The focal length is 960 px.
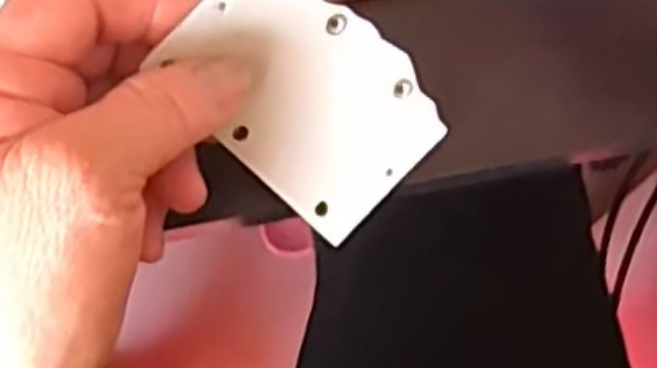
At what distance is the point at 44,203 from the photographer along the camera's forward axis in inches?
8.74

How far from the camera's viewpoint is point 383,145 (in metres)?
0.30

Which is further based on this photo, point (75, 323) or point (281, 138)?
point (281, 138)

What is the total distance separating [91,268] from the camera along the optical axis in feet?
0.75

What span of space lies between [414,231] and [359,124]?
196mm

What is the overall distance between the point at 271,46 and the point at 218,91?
24 millimetres

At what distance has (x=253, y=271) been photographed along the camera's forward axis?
1036mm

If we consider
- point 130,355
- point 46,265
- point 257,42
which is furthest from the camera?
point 130,355

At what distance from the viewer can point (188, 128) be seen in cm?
24.8

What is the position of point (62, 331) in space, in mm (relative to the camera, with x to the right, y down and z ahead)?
(-63, 35, 227)

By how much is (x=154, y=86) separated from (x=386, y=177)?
0.09 m

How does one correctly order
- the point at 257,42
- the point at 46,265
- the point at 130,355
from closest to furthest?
the point at 46,265 → the point at 257,42 → the point at 130,355

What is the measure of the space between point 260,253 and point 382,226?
1.796 feet

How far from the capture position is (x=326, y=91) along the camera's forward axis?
11.32 inches

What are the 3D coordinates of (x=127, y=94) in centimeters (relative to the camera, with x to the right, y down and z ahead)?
(-5.1, -2.3, 24.1)

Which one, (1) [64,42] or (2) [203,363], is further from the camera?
(2) [203,363]

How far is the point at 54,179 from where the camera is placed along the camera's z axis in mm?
222

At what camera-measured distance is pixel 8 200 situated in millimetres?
221

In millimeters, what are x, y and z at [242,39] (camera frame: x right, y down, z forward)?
(-24, -41, 271)

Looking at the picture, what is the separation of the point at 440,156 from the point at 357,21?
0.05 metres

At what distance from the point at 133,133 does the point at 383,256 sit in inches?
10.77

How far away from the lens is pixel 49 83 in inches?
9.40
